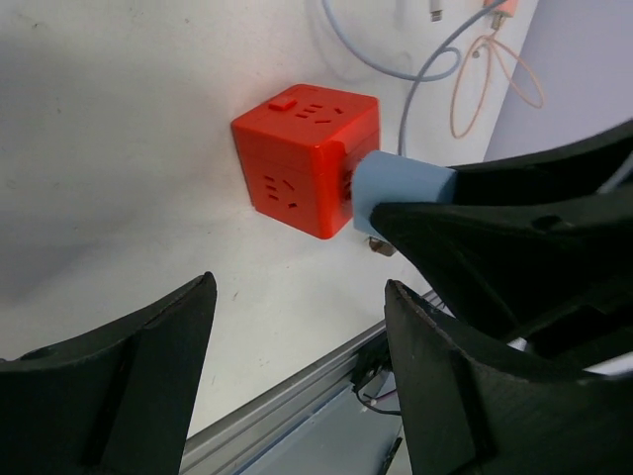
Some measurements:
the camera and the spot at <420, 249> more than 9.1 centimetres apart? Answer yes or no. yes
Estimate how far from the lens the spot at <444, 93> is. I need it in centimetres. Roughly 42.4 centimetres.
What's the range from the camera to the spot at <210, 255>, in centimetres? Depth: 22.7 centimetres.
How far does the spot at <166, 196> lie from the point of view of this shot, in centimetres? Somewhere near 19.0 centimetres.
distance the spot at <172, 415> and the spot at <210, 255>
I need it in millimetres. That's roughly 129 millimetres.
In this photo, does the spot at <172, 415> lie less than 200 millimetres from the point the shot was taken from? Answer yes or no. yes
